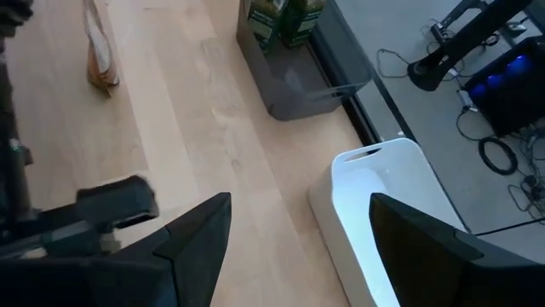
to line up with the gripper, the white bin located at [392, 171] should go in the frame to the left.
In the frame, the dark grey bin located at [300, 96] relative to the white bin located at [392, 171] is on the left.
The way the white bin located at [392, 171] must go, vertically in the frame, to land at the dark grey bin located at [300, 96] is up.
